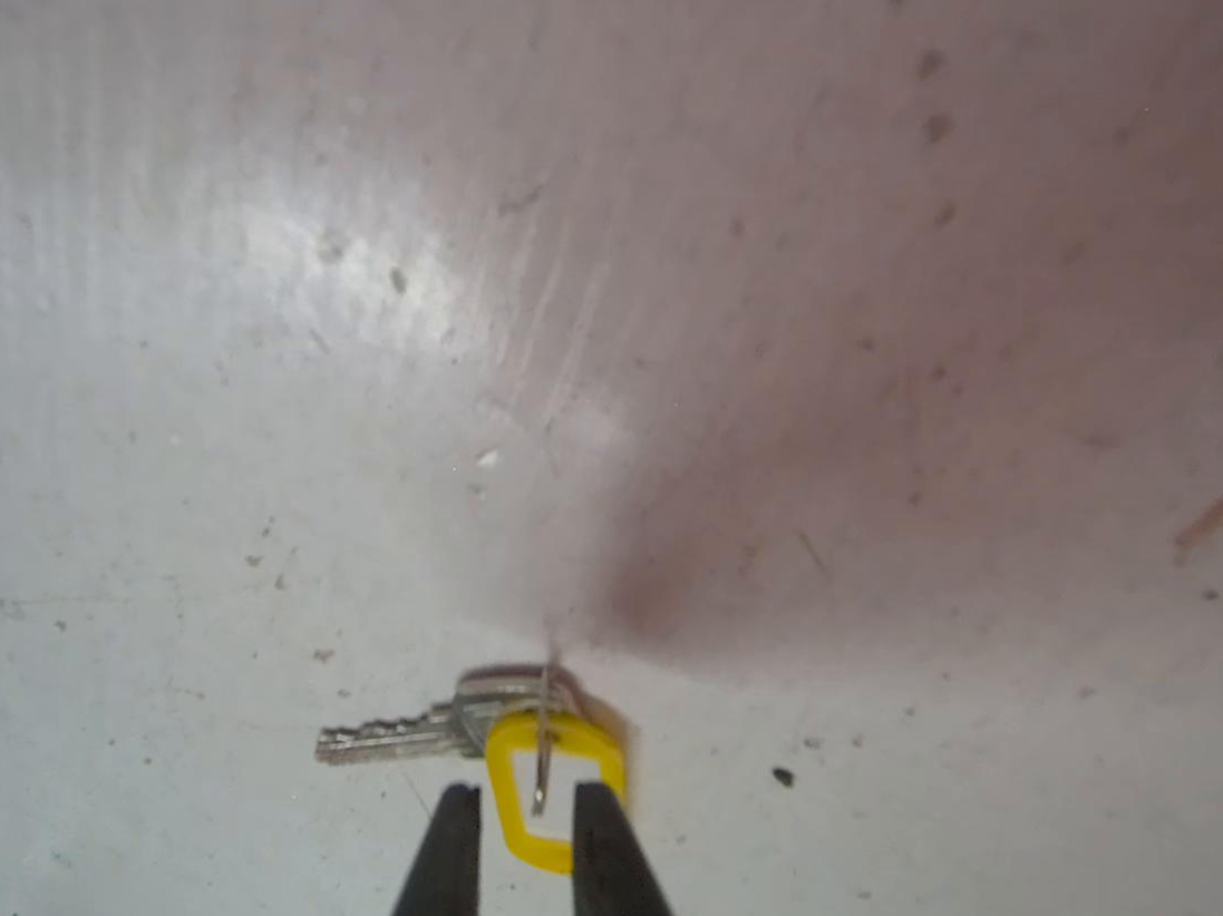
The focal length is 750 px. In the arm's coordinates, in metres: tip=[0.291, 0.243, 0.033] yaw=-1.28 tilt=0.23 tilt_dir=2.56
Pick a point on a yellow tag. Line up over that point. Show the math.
Yellow tag: pixel (498, 760)
Where the gripper would land: (532, 673)
Gap right in the image ≈ -0.005 m
Gap up in the image ≈ -0.020 m
Image right, in the arm's axes = (cos(yaw), sin(yaw)) = (cos(-1.28), sin(-1.28)) = (0.287, -0.958)
Image up, in the arm's axes = (-sin(yaw), cos(yaw)) = (0.958, 0.287)
Move = gap right × image right + gap up × image up = -0.005 × (0.287, -0.958) + (-0.020) × (0.958, 0.287) = (-0.021, -0.001) m
Goal = tip + move = (0.291, 0.243) + (-0.021, -0.001) = (0.270, 0.242) m
Length of the move = √((-0.021)² + (-0.001)²) = 0.021 m
Lined up before moving (within 0.02 m)? 0.021 ≥ 0.02, so no
